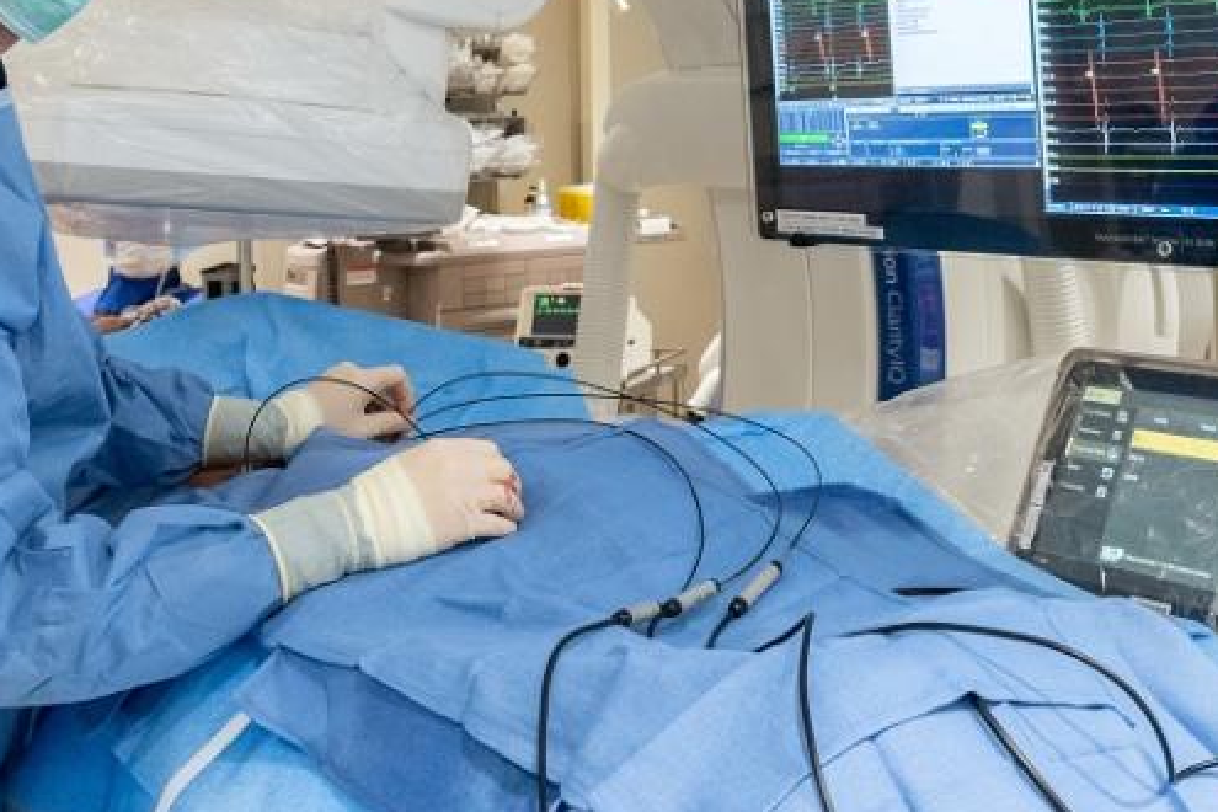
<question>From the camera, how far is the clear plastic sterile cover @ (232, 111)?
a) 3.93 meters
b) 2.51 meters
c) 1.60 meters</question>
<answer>c</answer>
